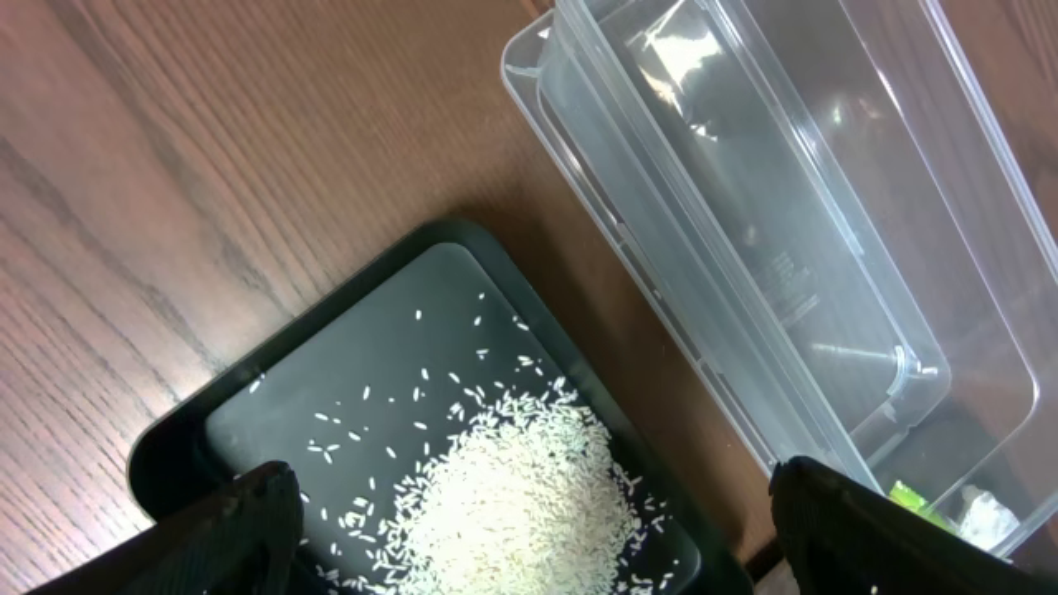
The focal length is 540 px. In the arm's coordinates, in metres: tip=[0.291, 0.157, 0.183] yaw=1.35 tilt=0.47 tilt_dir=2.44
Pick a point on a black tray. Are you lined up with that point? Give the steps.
Black tray: at (447, 275)
Going straight down, the gripper lands at: (446, 348)
Offset right in the image ≈ 0.000 m
Offset up in the image ≈ 0.039 m
Image right, in the arm's axes = (cos(yaw), sin(yaw)) = (cos(1.35), sin(1.35)) = (0.219, 0.976)
Image up, in the arm's axes = (-sin(yaw), cos(yaw)) = (-0.976, 0.219)
Move = offset right × image right + offset up × image up = 0.000 × (0.219, 0.976) + 0.039 × (-0.976, 0.219) = (-0.038, 0.009) m
New position = tip + move = (0.291, 0.157) + (-0.038, 0.009) = (0.253, 0.166) m
Length of the move = √((-0.038)² + 0.009²) = 0.039 m
Lined up (within 0.02 m)? 0.039 ≥ 0.02, so no
